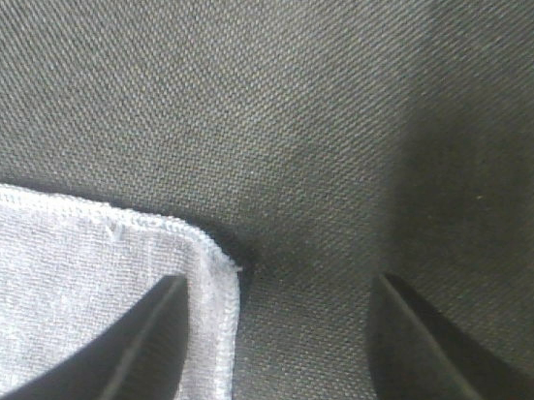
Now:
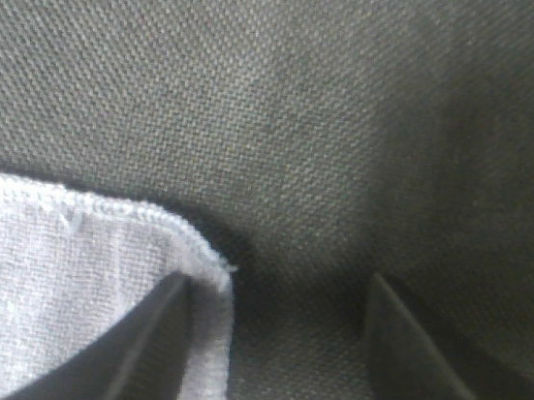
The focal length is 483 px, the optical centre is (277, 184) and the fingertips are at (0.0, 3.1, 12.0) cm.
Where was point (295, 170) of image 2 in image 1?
[288, 191]
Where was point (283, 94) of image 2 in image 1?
[279, 132]
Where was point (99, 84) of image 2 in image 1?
[136, 125]
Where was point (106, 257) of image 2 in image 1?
[140, 259]
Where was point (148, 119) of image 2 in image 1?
[174, 151]
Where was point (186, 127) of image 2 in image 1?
[204, 157]
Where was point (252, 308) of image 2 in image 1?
[255, 299]
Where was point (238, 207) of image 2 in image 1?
[244, 220]
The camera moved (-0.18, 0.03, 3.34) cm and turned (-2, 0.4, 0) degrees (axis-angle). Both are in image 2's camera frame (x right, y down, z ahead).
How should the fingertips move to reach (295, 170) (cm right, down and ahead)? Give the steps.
Same point in image 1: (288, 191)
Lens distortion: small
With the camera's turn undone = (288, 191) rotated by (2, -0.4, 0) degrees = (285, 174)
Parallax in x = 285 - 295 = -10 px
Pixels from centre = 285 - 277 = 8 px
Depth = (focal length · move right - pixels from centre · move ahead) / parallax = (483 · (-0.18) - 8 · 3.34) / (-10) = (-86.94 - 26.72) / (-10) = -113.66 / (-10) = 11.4 cm
Right of the camera = (x - centre x) · depth / focal length = (295 - 277) · 11.4 / 483 = 0.4 cm
Down from the camera = (y - centre y) · depth / focal length = (170 - 184) · 11.4 / 483 = -0.3 cm
From the fingertips = (right, down, depth) - fingertips = (0.4, -0.3, 11.4) - (0.0, 3.1, 12.0) = (0.4, -3.4, -0.6) cm
Would closing now pinch that exact spot? no
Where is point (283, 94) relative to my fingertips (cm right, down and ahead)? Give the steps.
Same point in image 1: (279, 132)
Lens distortion: small
With the camera's turn undone = (279, 132) rotated by (2, -0.4, 0) degrees = (276, 115)
Parallax in y = 115 - 94 = 21 px
Pixels from centre = 115 - 184 = -69 px
Depth = (focal length · move down - pixels from centre · move ahead) / parallax = (483 · 0.03 - (-69) · 3.34) / 21 = (14.49 - (-230.46)) / 21 = 244.95 / 21 = 11.7 cm
Right of the camera = (x - centre x) · depth / focal length = (283 - 277) · 11.7 / 483 = 0.1 cm
Down from the camera = (y - centre y) · depth / focal length = (94 - 184) · 11.7 / 483 = -2.2 cm
From the fingertips = (right, down, depth) - fingertips = (0.1, -2.2, 11.7) - (0.0, 3.1, 12.0) = (0.1, -5.3, -0.3) cm
Would closing now pinch that exact spot? no
